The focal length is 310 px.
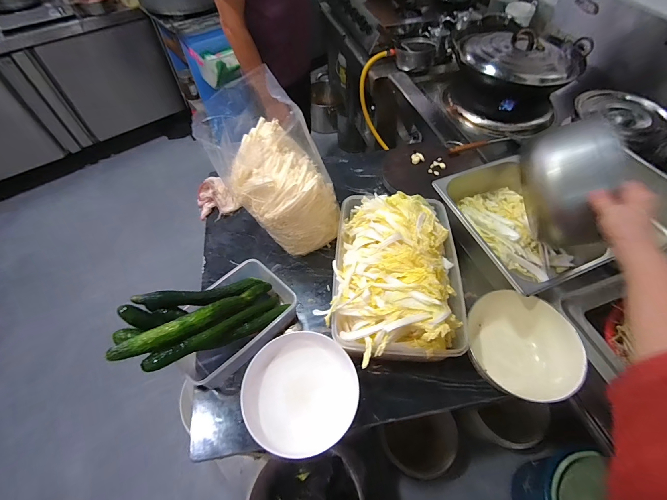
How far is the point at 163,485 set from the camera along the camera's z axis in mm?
1220

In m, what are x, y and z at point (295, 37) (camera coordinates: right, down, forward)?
(-0.143, -0.793, 1.150)

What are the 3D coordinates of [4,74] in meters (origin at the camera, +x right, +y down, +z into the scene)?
(-1.603, -0.854, 1.502)

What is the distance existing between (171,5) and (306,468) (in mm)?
2113

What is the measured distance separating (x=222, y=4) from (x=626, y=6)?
1467 mm

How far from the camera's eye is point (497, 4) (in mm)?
1521

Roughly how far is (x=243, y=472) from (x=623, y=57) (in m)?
2.261

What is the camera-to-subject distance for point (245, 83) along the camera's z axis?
2.224 ft

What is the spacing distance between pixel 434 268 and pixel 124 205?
6.964ft

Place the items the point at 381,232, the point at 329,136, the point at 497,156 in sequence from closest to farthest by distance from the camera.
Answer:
the point at 381,232 < the point at 497,156 < the point at 329,136

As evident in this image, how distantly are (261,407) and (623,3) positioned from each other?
182.5cm

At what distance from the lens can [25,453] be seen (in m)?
1.181

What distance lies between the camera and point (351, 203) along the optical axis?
735 mm

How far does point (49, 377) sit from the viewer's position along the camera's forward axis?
4.305ft

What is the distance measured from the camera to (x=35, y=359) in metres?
1.328

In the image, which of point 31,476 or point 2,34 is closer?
point 31,476

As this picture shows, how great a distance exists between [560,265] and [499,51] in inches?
32.74

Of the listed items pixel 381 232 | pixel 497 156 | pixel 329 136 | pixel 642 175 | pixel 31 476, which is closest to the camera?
pixel 381 232

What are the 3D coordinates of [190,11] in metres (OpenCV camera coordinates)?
(-0.712, -1.190, 1.537)

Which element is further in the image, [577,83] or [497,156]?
[577,83]

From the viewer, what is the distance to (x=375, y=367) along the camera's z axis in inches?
24.16

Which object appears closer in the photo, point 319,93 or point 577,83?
point 577,83

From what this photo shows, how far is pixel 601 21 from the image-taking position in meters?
1.234
